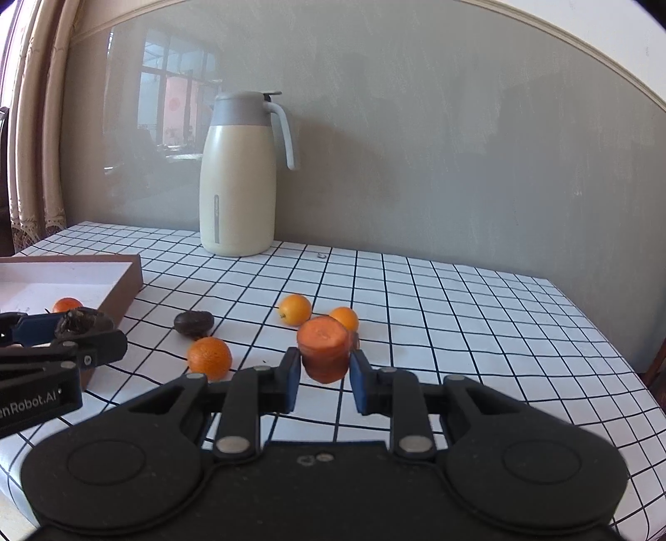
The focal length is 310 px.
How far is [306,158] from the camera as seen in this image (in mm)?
544

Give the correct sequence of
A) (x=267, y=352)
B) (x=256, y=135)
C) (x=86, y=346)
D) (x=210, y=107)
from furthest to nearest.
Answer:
(x=210, y=107) → (x=256, y=135) → (x=267, y=352) → (x=86, y=346)

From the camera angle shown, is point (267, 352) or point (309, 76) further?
point (309, 76)

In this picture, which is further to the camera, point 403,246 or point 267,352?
point 403,246

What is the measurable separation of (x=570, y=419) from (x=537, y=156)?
19.56 inches

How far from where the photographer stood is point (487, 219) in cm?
54.1

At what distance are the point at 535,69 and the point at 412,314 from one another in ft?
1.824

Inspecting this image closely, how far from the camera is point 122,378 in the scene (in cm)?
23.0

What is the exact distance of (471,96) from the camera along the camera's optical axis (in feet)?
1.486

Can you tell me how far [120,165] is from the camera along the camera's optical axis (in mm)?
585

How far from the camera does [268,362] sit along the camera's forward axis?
283 mm

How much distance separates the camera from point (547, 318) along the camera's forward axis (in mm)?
403

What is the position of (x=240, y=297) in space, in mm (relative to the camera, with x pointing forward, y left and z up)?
(387, 110, -19)

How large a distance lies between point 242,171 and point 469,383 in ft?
1.460

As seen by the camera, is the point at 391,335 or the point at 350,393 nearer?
the point at 350,393

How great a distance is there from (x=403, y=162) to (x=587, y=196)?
0.434m

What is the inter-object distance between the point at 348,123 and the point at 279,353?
0.425 meters

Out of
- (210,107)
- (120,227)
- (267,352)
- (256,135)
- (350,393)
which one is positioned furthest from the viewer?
(120,227)

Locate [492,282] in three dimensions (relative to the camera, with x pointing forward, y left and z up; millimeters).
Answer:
(508, -302, 0)

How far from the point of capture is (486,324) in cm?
37.6

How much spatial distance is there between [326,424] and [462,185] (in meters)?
0.492

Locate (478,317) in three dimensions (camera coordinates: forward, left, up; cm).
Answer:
(39.3, -21.0, -4.8)

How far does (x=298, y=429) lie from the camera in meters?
0.217
